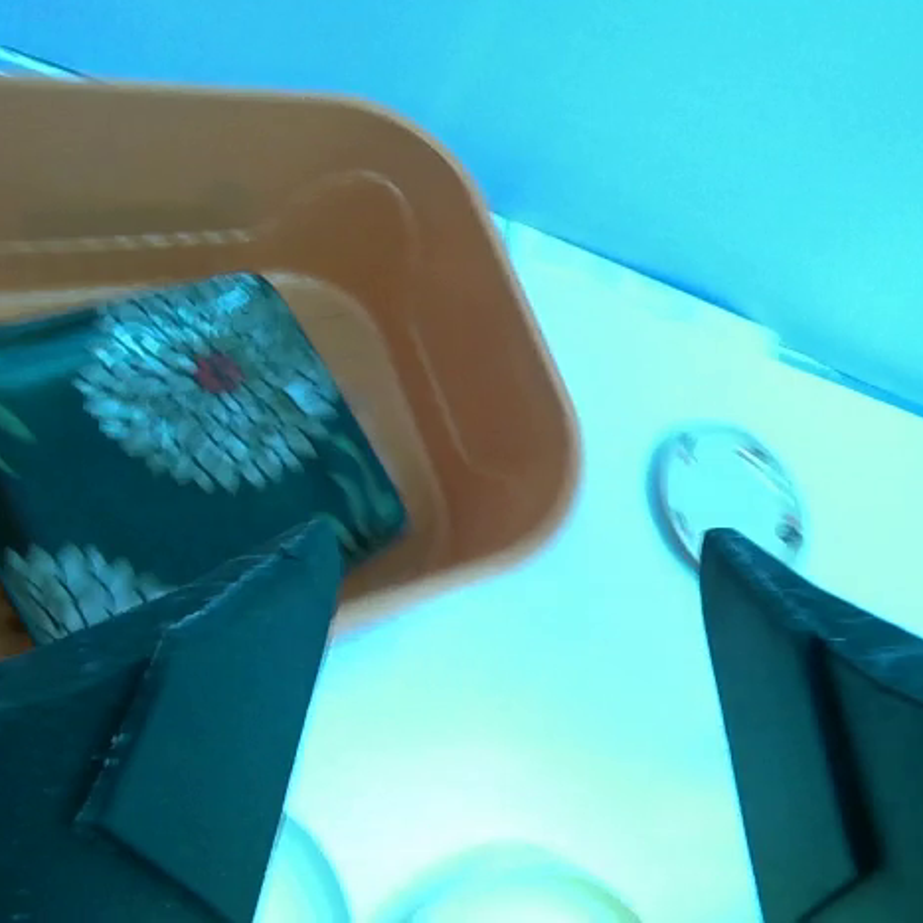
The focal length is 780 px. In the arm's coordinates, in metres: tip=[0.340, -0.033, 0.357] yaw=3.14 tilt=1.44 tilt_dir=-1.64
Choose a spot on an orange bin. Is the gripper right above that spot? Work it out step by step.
Orange bin: at (76, 192)
Spot straight below the gripper: (221, 775)
Error right in the image ≈ -0.144 m
Error up in the image ≈ 0.259 m
Image right, in the arm's axes = (cos(yaw), sin(yaw)) = (cos(3.14), sin(3.14)) = (-1.000, 0.002)
Image up, in the arm's axes = (-sin(yaw), cos(yaw)) = (-0.002, -1.000)
Move = error right × image right + error up × image up = -0.144 × (-1.000, 0.002) + 0.259 × (-0.002, -1.000) = (0.143, -0.259) m
New position = tip + move = (0.340, -0.033) + (0.143, -0.259) = (0.483, -0.292) m
Distance to move = √(0.143² + (-0.259)²) = 0.296 m
Lined up (within 0.02 m)? 0.296 ≥ 0.02, so no
